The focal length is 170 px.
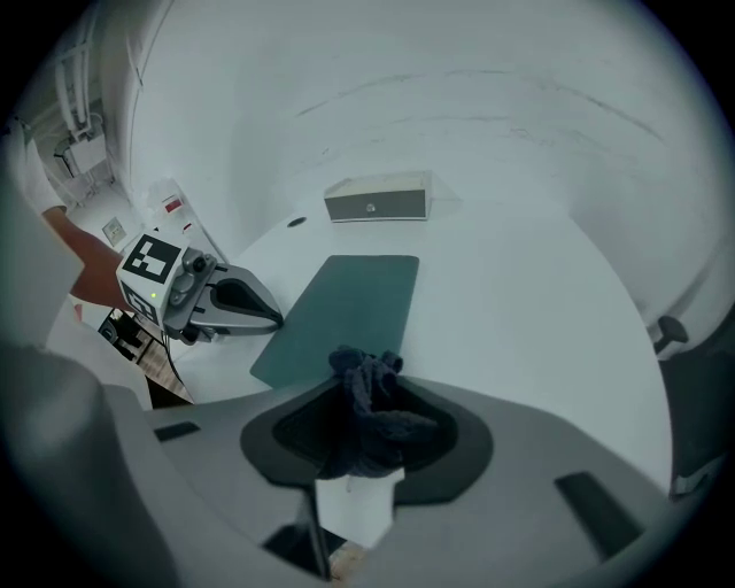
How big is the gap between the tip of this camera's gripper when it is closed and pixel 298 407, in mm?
47

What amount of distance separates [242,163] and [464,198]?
0.784m

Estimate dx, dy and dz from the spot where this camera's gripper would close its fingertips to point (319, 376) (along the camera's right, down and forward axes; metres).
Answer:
(-0.039, 0.026, 0.046)

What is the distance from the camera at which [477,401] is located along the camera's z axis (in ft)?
0.212

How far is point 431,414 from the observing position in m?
0.067

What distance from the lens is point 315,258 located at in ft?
1.028

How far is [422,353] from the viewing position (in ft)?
0.498

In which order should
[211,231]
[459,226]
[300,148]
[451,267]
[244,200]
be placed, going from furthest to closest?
[211,231], [244,200], [300,148], [459,226], [451,267]

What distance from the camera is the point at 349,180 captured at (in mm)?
433

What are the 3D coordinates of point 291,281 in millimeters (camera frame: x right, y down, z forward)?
(-130, -20, 278)

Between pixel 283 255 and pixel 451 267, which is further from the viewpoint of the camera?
pixel 283 255

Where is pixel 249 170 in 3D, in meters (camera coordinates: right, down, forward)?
(-0.458, -0.477, 0.508)

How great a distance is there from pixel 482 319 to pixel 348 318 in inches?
5.64

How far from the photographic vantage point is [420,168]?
35.6 cm

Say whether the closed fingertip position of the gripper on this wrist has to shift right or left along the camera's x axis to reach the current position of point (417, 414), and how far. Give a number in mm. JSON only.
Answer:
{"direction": "right", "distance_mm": 32}

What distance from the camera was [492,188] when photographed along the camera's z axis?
1.032 ft

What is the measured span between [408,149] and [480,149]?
16.2 centimetres

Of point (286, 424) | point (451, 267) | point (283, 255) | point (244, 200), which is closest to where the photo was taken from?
point (286, 424)

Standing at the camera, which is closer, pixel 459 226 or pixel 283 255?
pixel 459 226

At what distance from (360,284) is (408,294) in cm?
6.4

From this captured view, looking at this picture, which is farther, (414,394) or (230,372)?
(230,372)

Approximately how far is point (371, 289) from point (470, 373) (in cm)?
13.9

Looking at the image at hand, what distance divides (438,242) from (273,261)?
13.05 inches

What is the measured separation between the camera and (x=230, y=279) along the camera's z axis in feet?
0.599

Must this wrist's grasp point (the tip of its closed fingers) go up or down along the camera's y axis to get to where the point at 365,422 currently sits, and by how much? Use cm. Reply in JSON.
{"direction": "down", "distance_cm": 1.8}

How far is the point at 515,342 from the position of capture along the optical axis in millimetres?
133

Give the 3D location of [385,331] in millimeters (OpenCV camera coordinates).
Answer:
(17, 38, 171)
